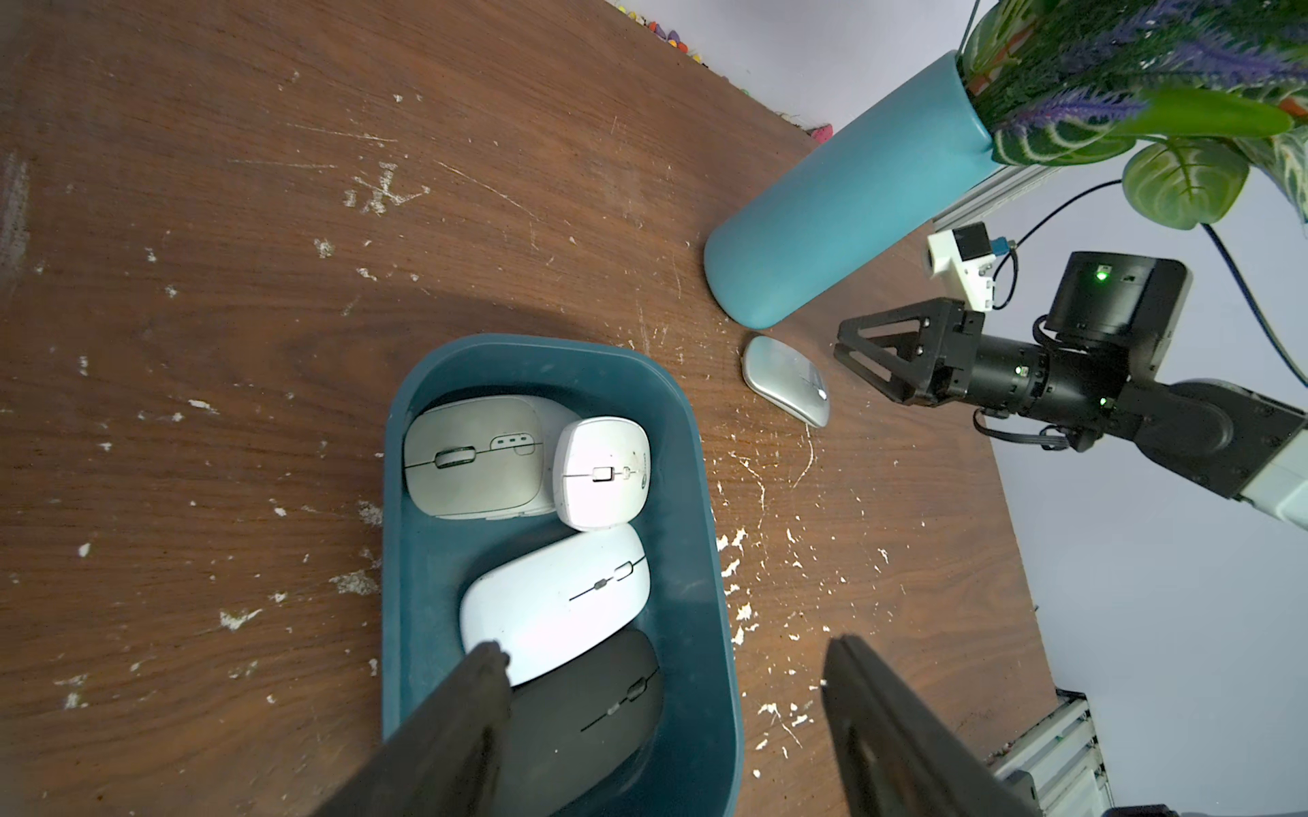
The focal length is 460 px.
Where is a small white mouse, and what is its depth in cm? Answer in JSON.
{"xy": [552, 602], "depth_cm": 23.7}
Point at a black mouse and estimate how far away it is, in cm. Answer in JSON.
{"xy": [583, 716], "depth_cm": 23.5}
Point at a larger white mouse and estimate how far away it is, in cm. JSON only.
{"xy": [479, 446], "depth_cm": 23.2}
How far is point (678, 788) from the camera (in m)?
0.24
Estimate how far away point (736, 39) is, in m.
0.51
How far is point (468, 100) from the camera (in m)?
0.32
